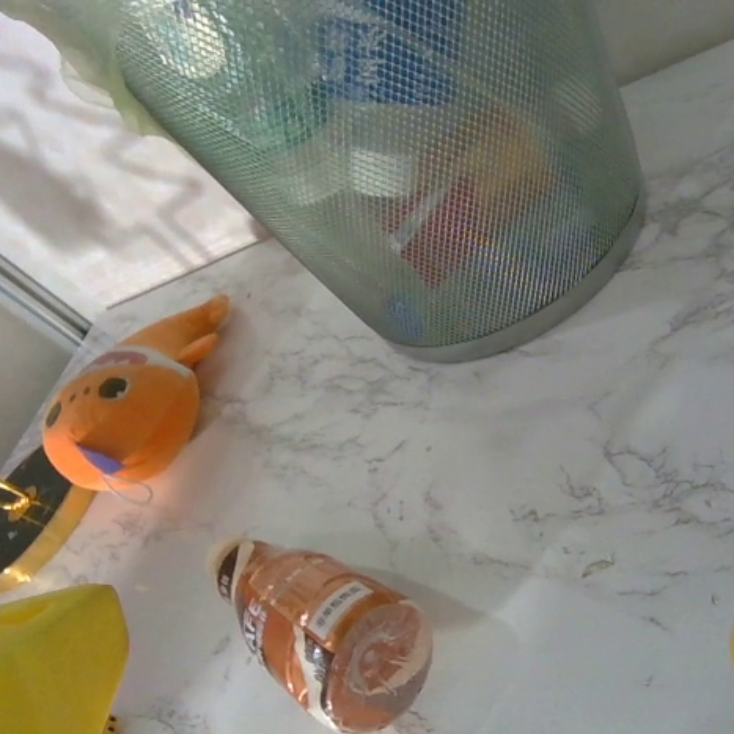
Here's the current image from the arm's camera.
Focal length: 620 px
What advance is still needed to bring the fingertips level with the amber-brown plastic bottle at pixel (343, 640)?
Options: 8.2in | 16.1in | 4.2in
4.2in

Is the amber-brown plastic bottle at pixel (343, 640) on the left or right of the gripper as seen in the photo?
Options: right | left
left

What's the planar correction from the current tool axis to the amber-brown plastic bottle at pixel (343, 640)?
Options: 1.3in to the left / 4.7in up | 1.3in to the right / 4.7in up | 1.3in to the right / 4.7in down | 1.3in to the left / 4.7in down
1.3in to the left / 4.7in down

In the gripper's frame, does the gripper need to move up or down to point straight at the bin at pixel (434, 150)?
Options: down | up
up

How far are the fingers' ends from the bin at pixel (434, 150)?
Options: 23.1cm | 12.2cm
23.1cm

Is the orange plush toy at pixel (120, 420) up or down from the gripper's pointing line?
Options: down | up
down

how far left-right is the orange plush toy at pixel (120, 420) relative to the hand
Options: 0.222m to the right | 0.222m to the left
0.222m to the left

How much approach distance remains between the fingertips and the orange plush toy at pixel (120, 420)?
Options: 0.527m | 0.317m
0.317m

